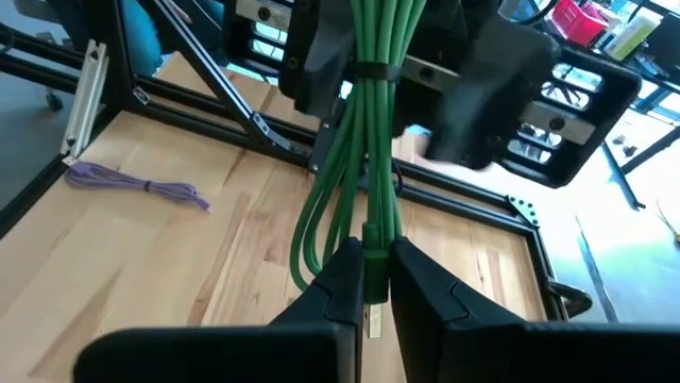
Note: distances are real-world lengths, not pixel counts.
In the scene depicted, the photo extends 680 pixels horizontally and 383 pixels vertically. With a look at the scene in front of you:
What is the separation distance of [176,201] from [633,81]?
47.5 cm

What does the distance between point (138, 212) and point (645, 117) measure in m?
4.660

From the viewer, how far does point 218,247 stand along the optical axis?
44.0 centimetres

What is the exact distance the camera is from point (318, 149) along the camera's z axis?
22.51 inches

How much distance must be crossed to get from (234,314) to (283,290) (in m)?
0.064

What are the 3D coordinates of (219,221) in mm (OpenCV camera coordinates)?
(-172, 41, 463)

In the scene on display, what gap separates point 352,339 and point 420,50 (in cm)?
13.8

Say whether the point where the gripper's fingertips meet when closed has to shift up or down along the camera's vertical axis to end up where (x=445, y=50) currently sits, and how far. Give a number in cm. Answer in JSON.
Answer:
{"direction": "up", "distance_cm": 8.1}

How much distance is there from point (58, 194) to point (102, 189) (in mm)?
44

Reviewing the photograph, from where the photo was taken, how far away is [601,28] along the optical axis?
70.61 inches

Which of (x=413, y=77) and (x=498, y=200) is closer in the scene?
(x=413, y=77)

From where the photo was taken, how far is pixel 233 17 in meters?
0.163

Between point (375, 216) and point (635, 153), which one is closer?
point (375, 216)

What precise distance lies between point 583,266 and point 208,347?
8.065ft

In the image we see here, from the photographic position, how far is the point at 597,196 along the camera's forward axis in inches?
100.20

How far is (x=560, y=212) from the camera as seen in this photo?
226.7 centimetres

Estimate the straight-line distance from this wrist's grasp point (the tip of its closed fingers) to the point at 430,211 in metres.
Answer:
0.517

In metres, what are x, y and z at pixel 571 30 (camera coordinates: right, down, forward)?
(1.217, -0.873, 1.848)

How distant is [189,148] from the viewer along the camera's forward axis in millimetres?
522

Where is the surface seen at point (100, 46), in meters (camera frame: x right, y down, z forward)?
(-0.321, -0.188, 0.442)

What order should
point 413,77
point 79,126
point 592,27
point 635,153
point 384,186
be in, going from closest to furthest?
point 384,186, point 413,77, point 79,126, point 592,27, point 635,153

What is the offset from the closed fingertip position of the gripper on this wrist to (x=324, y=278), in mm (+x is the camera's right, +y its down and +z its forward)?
(-15, 1, -33)

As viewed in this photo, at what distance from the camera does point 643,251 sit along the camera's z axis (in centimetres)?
229.3

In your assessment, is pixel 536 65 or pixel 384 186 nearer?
pixel 384 186

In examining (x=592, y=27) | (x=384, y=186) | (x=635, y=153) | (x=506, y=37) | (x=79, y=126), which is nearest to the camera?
(x=384, y=186)

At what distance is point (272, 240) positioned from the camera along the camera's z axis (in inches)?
18.55

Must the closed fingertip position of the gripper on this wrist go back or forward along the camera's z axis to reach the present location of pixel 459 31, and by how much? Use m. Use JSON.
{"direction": "forward", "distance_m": 0.038}
